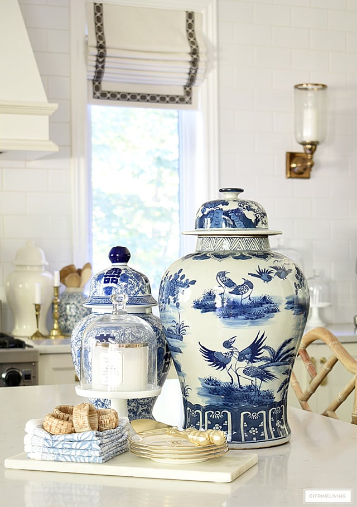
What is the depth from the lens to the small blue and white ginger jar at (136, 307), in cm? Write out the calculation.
Edge pixels: (125, 247), (79, 379)
Actual span across the view: about 26.0 cm
Span in pixels = sqrt((125 - 79)^2 + (379 - 247)^2) = 140 px
Focal length: about 1150 px
Depth = focal length * actual span / span in pixels = 1150 * 26.0 / 140 = 213.6 cm
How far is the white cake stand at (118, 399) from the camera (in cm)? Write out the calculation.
Edge pixels: (75, 392), (160, 393)
Actual span across the view: about 14.3 cm
Span in pixels = sqrt((160 - 75)^2 + (393 - 392)^2) = 85 px
Depth = focal length * actual span / span in pixels = 1150 * 14.3 / 85 = 193.5 cm
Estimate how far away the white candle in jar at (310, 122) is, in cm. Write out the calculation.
Edge pixels: (311, 107), (310, 142)
Actual span across the view: about 16.9 cm
Span in pixels = sqrt((311 - 310)^2 + (142 - 107)^2) = 35 px
Depth = focal length * actual span / span in pixels = 1150 * 16.9 / 35 = 555.3 cm
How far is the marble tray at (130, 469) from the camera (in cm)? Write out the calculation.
Edge pixels: (4, 466), (253, 466)
Actual span across the view: about 39.2 cm
Span in pixels = 253 - 4 = 249 px
Depth = focal length * actual span / span in pixels = 1150 * 39.2 / 249 = 181.0 cm
